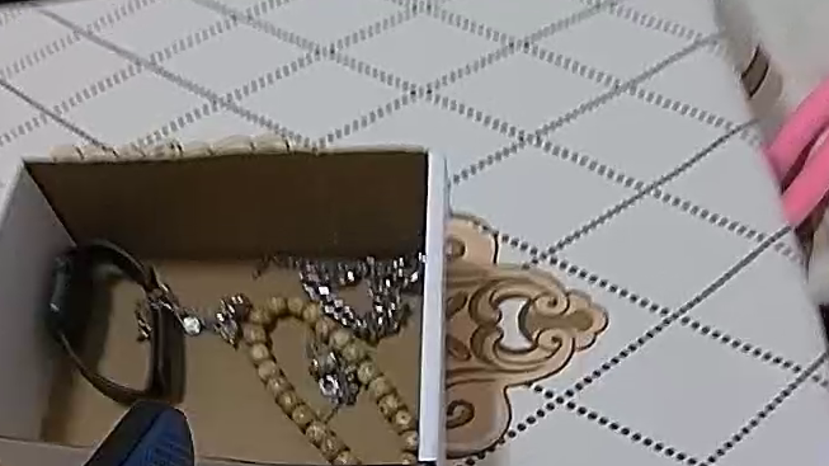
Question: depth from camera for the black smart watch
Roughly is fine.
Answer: 0.30 m

